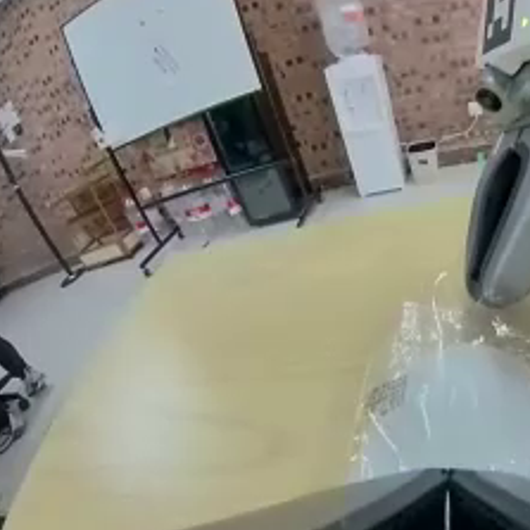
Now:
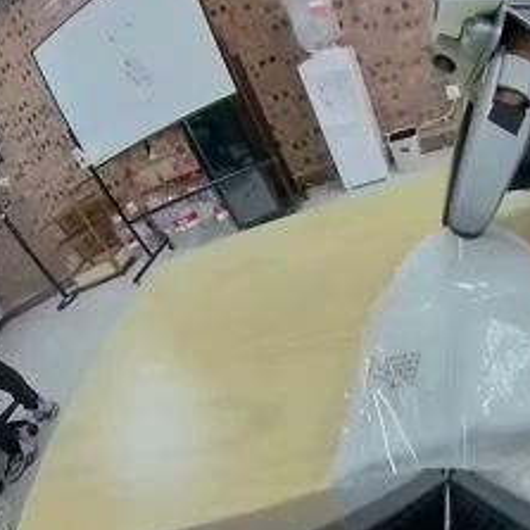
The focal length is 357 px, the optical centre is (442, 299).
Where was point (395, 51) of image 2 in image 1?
[421, 63]
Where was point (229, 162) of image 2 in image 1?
[246, 158]
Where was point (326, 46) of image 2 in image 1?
[354, 52]
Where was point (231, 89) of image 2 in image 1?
[256, 85]
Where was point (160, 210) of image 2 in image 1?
[173, 198]
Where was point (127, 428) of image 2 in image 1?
[123, 429]
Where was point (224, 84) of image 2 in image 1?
[250, 79]
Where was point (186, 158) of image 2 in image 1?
[205, 149]
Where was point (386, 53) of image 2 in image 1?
[412, 64]
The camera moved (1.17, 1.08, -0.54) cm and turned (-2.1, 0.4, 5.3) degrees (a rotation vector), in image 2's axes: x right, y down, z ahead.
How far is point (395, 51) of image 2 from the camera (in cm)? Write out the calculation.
Match in image 1: (421, 63)
Lens distortion: too large to triangulate
Depth by eye ≈ 198.4 cm
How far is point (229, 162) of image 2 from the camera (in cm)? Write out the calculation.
Match in image 1: (246, 158)
Lens distortion: too large to triangulate
Depth by eye ≈ 191.4 cm
